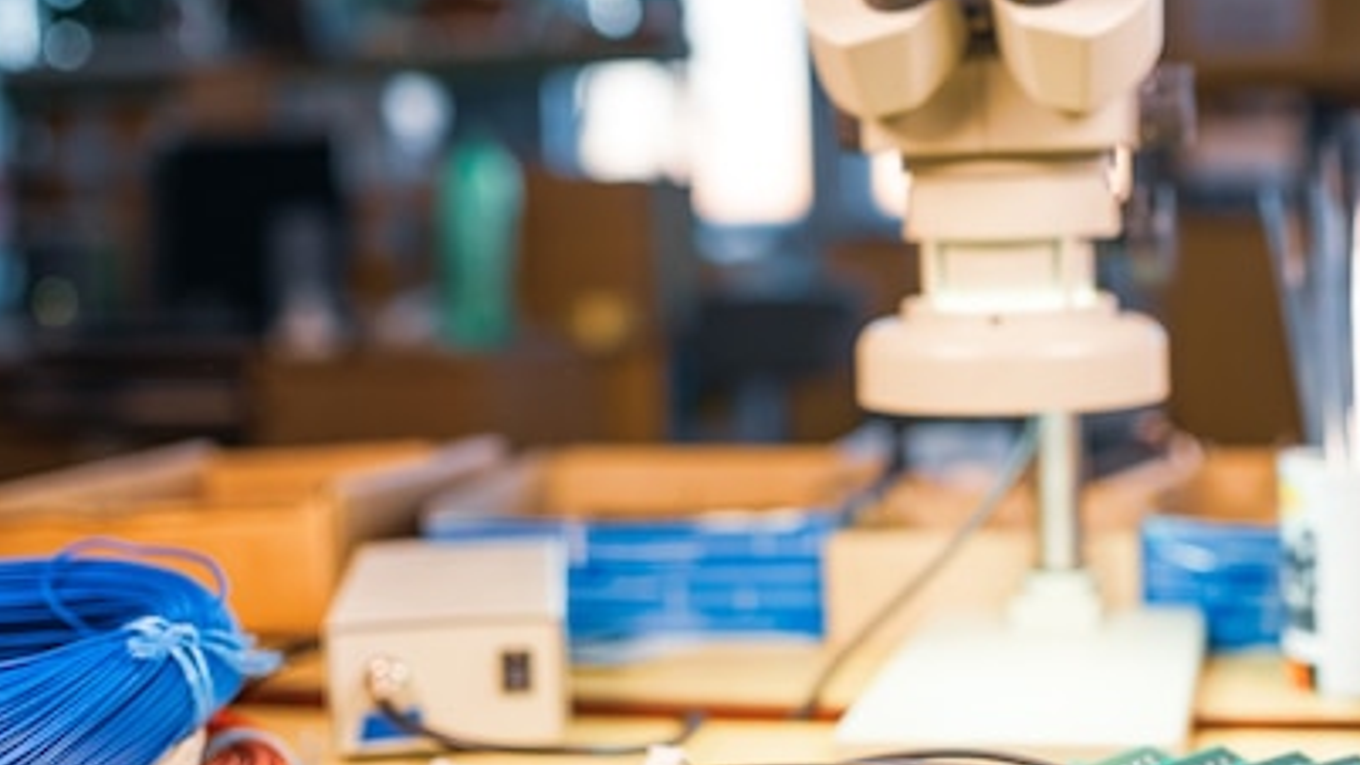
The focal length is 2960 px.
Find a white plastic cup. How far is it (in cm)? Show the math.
Location: (1354, 566)
Edge pixels: (1351, 695), (1358, 468)
Apparent size = √((1358 - 1351)² + (695 - 468)²) = 227 px
Real size ≈ 9.2 cm
Distance from the camera = focal length × real size / apparent size = 2960 × 9.2 / 227 = 120.0 cm
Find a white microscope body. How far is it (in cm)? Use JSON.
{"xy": [1003, 242], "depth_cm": 119.3}
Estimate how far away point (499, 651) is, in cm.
117.9
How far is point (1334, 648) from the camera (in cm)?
120.1
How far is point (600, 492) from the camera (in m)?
1.523
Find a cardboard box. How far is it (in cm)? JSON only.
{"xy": [228, 512], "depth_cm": 133.4}
